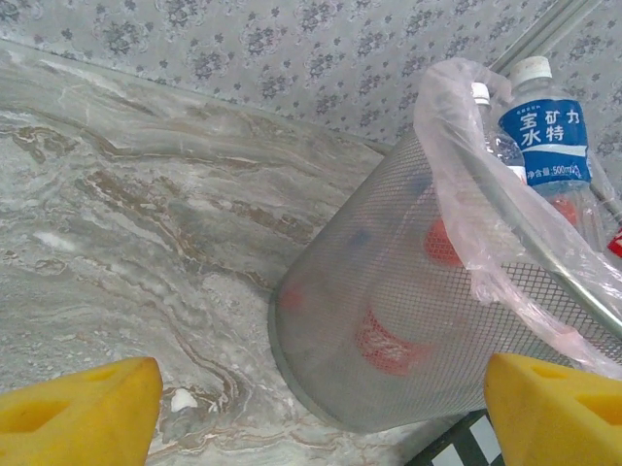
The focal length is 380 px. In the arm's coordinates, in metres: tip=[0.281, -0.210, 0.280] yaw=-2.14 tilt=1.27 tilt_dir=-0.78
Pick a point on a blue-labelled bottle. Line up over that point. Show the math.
Blue-labelled bottle: pixel (544, 126)
Spot straight below the gripper: below the picture
Error right in the picture ~ 0.168 m
Error up in the picture ~ 0.210 m
Picture right, in the arm's axes = (cos(yaw), sin(yaw)) = (cos(-2.14), sin(-2.14)) = (-0.539, -0.842)
Picture up, in the arm's axes = (-sin(yaw), cos(yaw)) = (0.842, -0.539)
Move = error right * picture right + error up * picture up = 0.168 * (-0.539, -0.842) + 0.210 * (0.842, -0.539) = (0.086, -0.255) m
Goal = tip + move = (0.281, -0.210) + (0.086, -0.255) = (0.367, -0.465) m
Length of the move = sqrt(0.086**2 + (-0.255)**2) = 0.269 m
Lined up to begin with (within 0.02 m)? 0.269 >= 0.02, so no
